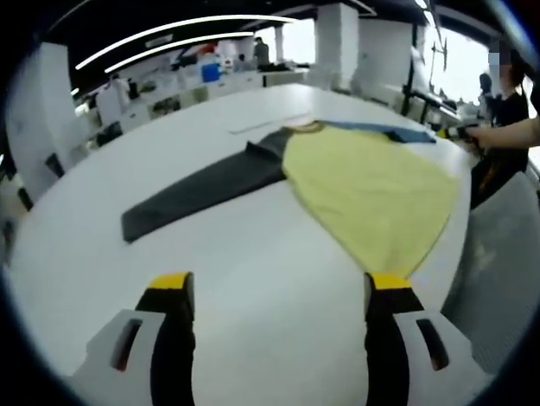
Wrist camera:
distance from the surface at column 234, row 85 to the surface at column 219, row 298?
248.8 centimeters
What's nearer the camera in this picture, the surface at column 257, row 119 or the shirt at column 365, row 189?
The shirt at column 365, row 189
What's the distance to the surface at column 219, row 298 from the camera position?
17.6 centimeters
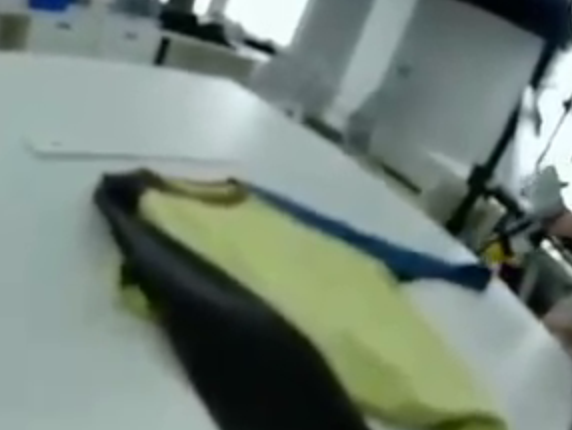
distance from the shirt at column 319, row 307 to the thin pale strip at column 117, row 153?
29.5 centimeters
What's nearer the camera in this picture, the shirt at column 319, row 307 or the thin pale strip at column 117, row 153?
The shirt
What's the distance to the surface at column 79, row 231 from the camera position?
31.0 centimeters
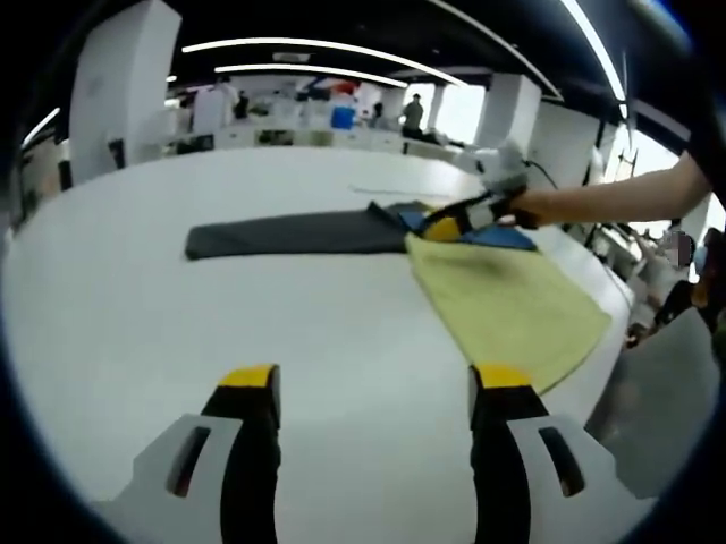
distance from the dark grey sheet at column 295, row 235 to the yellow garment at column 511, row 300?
30.7 centimeters
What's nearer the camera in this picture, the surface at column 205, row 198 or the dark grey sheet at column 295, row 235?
The dark grey sheet at column 295, row 235
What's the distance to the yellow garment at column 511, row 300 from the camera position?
28.2 centimeters
